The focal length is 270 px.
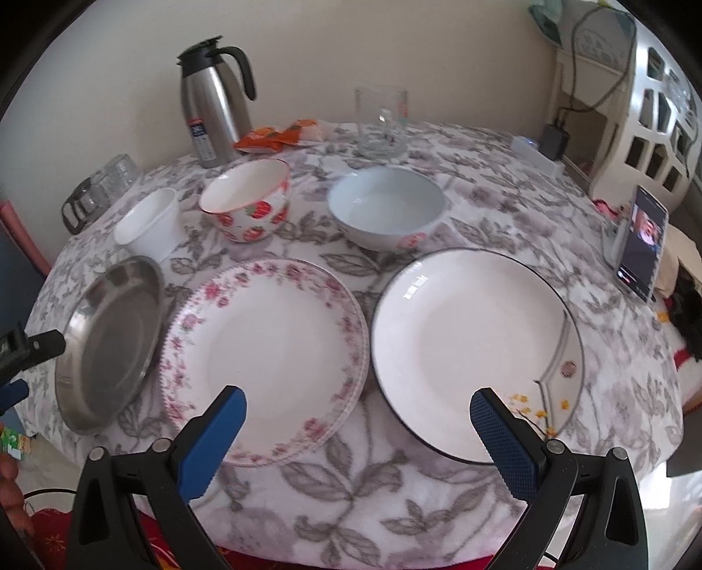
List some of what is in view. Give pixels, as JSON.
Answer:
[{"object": "steel plate", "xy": [110, 342]}, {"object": "phone", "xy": [643, 250]}]

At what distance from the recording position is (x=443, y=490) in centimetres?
15.0

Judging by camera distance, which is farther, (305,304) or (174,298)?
(174,298)

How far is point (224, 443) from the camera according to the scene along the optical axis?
0.262ft

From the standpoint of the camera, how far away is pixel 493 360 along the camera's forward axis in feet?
0.656

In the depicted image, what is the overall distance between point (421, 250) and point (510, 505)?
9.81 inches

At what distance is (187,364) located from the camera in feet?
0.672

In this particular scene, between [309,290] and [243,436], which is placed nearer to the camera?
[243,436]

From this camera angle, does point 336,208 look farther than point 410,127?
No

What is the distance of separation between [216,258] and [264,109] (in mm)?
432

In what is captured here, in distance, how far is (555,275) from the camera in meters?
0.239

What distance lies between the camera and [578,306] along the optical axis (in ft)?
0.711

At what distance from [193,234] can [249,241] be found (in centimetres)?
10.8

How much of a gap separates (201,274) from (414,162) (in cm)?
33.7

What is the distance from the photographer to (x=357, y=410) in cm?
18.8

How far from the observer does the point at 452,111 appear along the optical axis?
1.531ft

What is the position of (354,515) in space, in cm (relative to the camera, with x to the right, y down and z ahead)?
(-0.1, 14.1, 14.5)

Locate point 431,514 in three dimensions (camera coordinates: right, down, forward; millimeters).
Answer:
(52, 142, 141)
